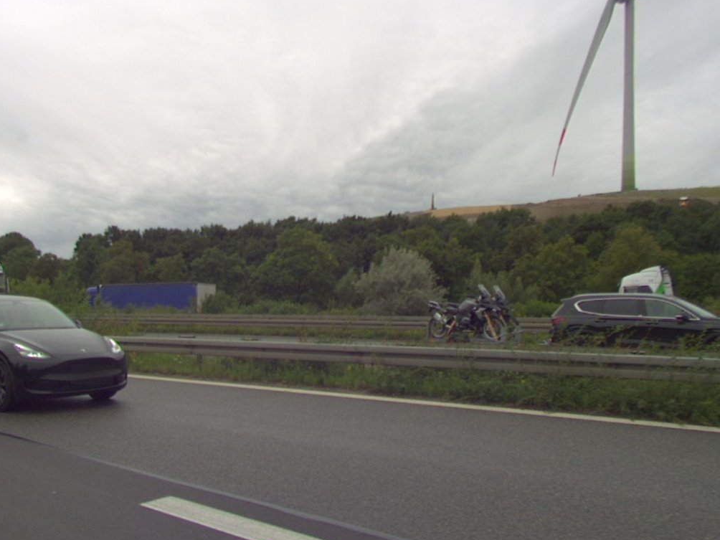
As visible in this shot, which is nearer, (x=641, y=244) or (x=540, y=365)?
(x=540, y=365)

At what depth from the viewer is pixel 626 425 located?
354 inches

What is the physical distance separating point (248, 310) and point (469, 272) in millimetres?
44418

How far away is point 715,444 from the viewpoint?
25.7 ft

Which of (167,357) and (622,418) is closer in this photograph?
(622,418)

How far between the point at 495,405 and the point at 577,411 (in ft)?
3.54

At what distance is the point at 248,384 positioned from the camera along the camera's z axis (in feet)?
42.2

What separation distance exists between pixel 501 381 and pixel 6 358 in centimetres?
767

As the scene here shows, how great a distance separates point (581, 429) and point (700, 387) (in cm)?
156

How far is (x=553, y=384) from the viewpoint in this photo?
10.3 m

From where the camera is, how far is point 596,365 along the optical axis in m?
9.78

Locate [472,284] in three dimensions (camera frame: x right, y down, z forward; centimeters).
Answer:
(1069, 140, 7200)

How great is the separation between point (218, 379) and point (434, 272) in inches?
751

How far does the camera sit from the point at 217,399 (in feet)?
34.6

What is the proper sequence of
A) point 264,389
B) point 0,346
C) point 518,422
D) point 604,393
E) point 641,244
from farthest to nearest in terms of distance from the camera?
point 641,244
point 264,389
point 0,346
point 604,393
point 518,422

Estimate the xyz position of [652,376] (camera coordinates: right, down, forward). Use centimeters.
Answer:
(370, 135, 975)

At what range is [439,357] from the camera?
11.4 m

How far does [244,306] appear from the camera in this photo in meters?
39.0

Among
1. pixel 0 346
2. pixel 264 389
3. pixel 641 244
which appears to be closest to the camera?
pixel 0 346

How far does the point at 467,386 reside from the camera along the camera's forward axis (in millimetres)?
10682

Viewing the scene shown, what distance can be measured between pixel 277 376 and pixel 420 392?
293 centimetres

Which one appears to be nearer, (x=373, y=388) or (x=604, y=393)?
(x=604, y=393)

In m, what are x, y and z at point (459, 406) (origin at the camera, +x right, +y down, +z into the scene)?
(1.37, 1.87, 10.26)
